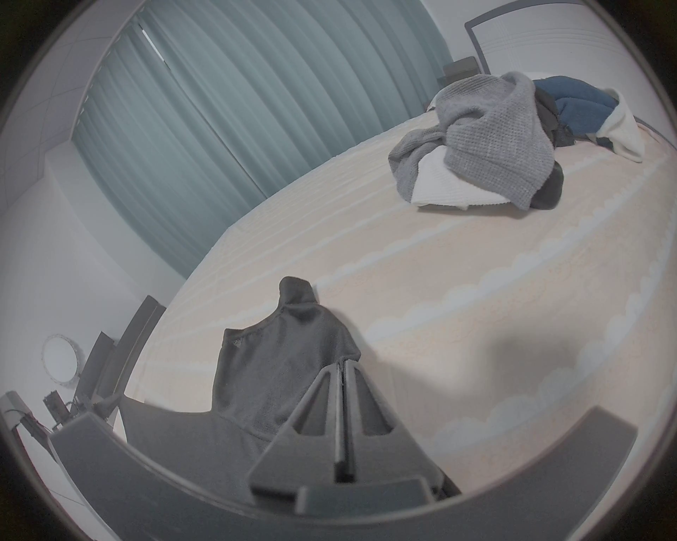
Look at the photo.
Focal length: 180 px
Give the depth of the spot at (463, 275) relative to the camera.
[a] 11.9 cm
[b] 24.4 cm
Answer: [a] 11.9 cm
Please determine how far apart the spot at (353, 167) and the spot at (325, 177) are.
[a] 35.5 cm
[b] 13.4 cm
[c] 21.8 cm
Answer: [b] 13.4 cm
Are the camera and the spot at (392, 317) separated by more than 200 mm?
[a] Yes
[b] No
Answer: [b] No
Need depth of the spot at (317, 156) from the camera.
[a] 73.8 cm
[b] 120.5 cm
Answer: [b] 120.5 cm
